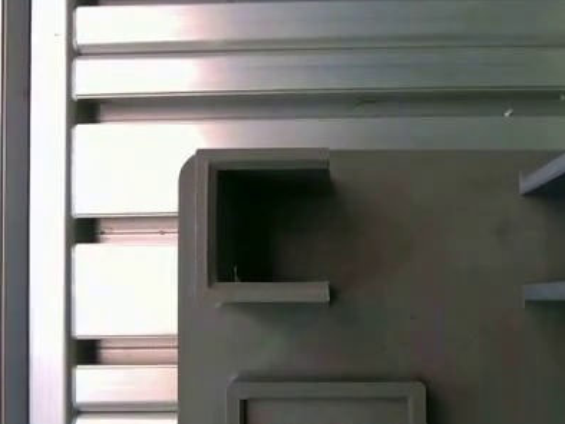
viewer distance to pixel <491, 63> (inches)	7.5
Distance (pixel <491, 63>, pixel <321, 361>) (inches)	4.5
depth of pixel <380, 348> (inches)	6.8
